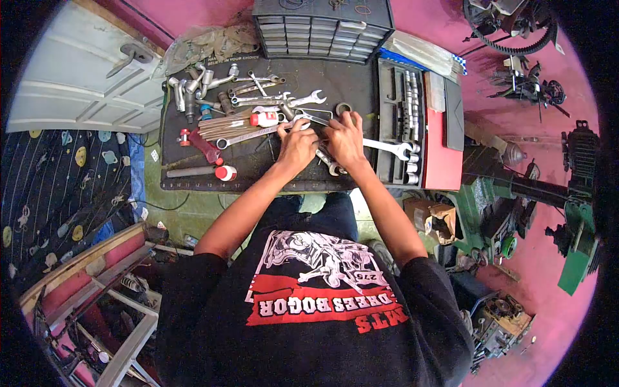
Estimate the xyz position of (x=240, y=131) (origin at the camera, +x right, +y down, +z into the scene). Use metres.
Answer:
(-0.169, -0.167, 0.492)

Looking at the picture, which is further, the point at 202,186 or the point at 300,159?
the point at 202,186

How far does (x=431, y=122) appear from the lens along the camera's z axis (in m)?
0.491

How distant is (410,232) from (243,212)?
0.334m

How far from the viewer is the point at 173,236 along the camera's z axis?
1.285m

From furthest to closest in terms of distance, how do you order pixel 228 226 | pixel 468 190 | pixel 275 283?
pixel 468 190 → pixel 228 226 → pixel 275 283

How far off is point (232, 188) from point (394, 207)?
41.0 cm

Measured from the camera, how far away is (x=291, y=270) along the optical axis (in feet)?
0.780

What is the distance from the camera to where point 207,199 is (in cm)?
126.5

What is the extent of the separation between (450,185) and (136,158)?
76.13 inches

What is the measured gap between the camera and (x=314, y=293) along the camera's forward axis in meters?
0.210

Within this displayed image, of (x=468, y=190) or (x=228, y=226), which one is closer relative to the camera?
(x=228, y=226)

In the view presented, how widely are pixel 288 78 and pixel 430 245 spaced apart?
5.355 feet

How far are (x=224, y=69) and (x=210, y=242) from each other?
466 mm

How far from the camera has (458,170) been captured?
52.4cm

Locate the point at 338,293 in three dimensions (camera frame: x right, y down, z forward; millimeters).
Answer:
(42, 120, 219)

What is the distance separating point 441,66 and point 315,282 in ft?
2.202

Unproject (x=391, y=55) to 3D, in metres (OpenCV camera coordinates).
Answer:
(0.257, -0.408, 0.436)

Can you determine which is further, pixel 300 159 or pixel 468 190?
pixel 468 190

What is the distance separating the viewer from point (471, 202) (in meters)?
0.838

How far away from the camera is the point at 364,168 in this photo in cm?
42.9

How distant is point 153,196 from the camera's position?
4.099ft

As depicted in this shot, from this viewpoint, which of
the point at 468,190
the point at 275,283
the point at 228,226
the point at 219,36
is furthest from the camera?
the point at 468,190
